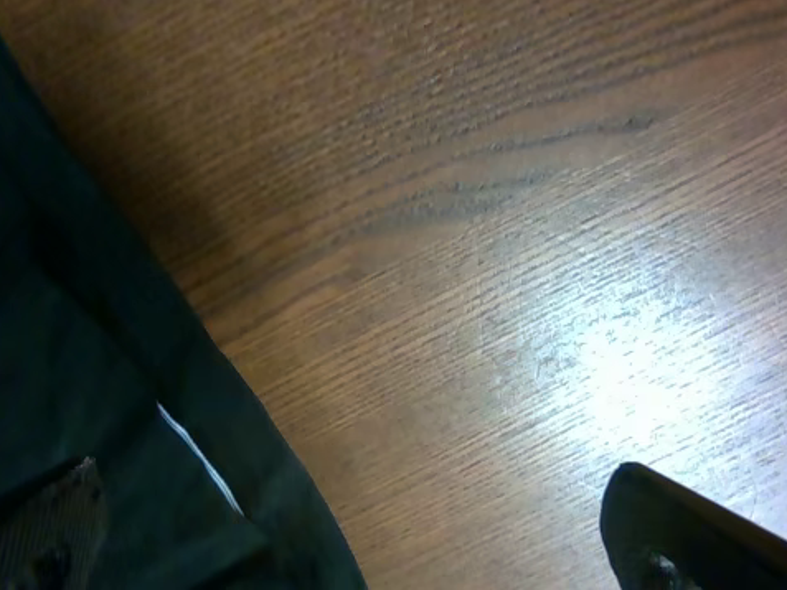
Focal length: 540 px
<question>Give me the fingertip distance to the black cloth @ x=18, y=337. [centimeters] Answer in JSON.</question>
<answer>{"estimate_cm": 11.6}</answer>
